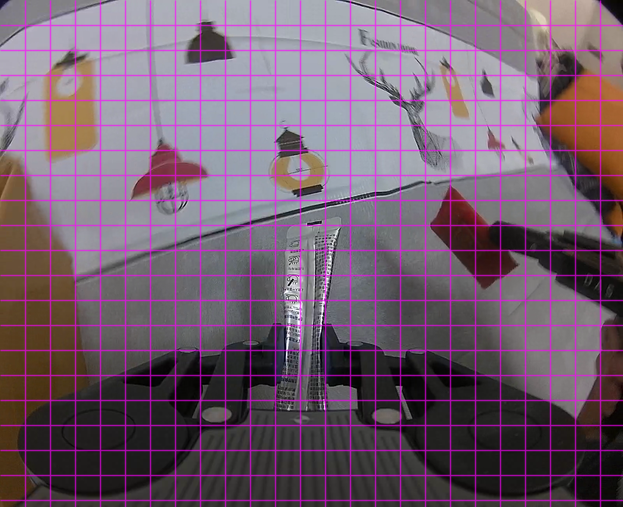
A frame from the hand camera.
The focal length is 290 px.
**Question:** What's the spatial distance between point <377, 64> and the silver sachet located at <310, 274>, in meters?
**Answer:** 0.391 m

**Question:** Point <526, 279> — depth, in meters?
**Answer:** 0.302 m

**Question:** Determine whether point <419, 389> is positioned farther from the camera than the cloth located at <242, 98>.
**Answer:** Nope

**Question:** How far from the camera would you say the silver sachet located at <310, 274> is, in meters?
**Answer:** 0.140 m

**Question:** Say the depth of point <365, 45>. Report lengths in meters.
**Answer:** 0.345 m

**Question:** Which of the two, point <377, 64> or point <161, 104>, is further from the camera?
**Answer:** Point <377, 64>

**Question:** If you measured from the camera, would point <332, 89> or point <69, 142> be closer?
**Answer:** Point <69, 142>

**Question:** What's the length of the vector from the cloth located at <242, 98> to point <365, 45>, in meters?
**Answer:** 0.229 m

